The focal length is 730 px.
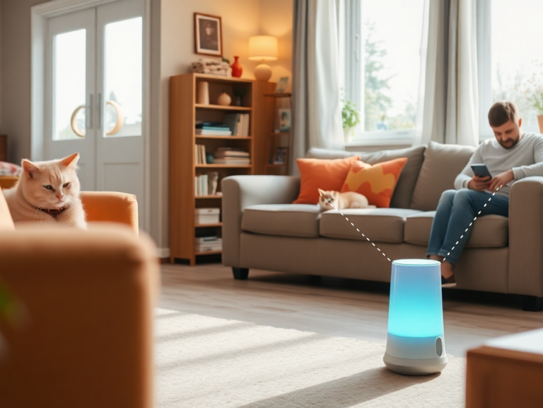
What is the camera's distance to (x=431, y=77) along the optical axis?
4754mm

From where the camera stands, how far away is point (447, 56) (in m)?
4.73

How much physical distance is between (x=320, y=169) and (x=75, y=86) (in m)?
2.94

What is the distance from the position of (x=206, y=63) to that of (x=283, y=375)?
3.74 m

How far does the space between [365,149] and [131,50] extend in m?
2.08

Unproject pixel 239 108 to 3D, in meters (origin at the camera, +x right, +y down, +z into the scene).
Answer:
(-0.25, -0.74, 5.65)

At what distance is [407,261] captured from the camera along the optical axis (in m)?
2.26

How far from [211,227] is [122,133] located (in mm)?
1113

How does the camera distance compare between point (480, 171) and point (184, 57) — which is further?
point (184, 57)

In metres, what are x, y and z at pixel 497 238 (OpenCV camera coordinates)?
(1.06, 0.16, 3.43)

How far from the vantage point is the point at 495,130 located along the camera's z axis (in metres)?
3.71

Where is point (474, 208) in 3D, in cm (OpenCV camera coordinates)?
(98, 2, 353)

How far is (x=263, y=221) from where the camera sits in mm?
4383

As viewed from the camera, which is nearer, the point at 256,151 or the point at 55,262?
the point at 55,262

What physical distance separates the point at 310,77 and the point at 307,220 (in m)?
1.65

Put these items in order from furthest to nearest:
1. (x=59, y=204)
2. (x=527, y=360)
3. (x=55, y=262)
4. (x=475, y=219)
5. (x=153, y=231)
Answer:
1. (x=153, y=231)
2. (x=475, y=219)
3. (x=59, y=204)
4. (x=527, y=360)
5. (x=55, y=262)

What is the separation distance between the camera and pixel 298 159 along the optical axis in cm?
476

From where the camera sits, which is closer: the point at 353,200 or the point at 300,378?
the point at 300,378

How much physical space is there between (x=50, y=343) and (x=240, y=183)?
148 inches

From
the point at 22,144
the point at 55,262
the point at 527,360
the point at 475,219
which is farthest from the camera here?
the point at 22,144

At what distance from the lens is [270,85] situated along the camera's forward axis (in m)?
5.90

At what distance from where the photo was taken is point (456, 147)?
14.2ft

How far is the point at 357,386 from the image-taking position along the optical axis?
6.81ft
